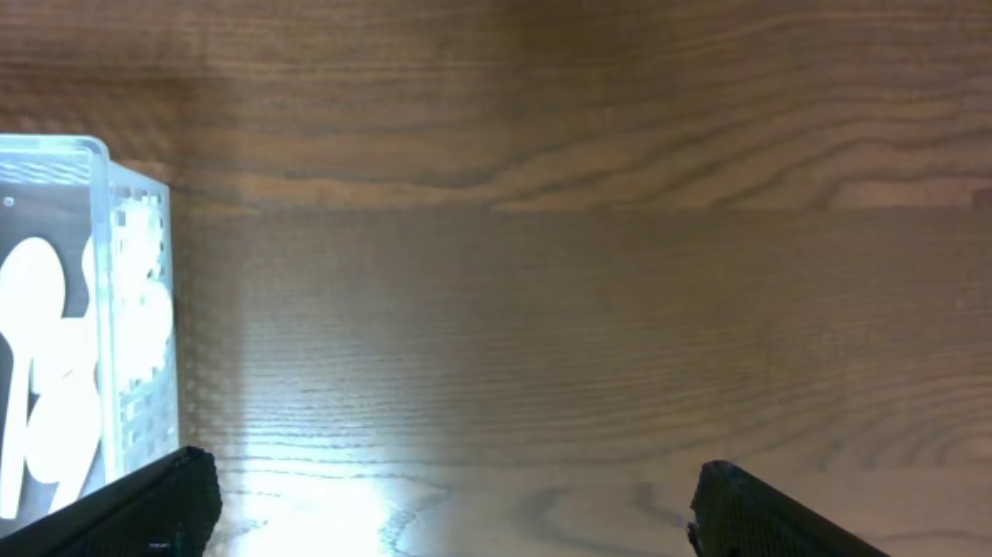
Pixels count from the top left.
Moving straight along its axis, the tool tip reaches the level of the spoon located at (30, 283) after 21 cm.
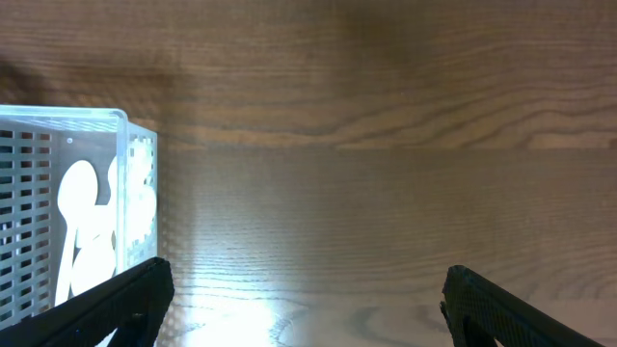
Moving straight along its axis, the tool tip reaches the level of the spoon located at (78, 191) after 21 cm.
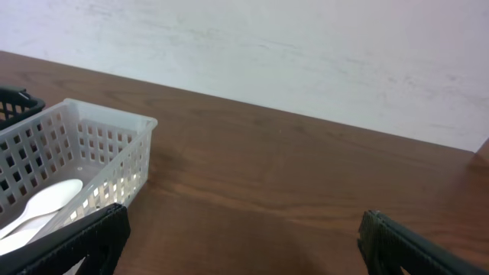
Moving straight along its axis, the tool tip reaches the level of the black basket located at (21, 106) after 21 cm.
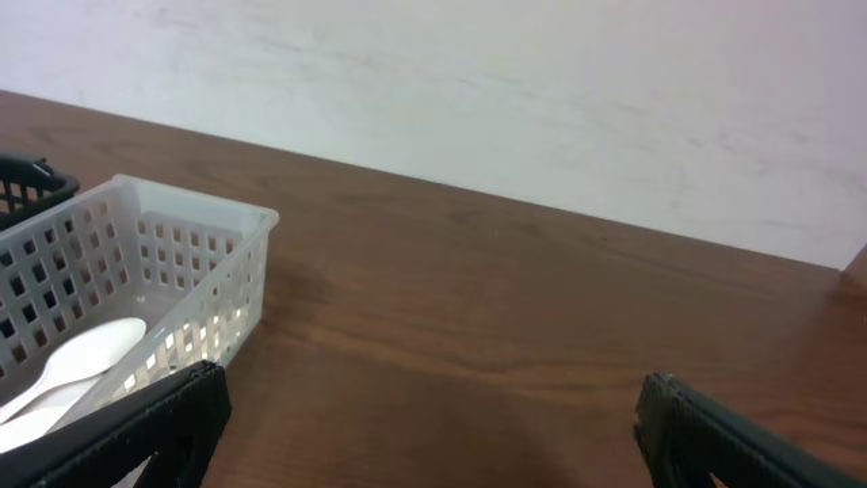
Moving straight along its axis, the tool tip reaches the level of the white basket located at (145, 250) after 22 cm.
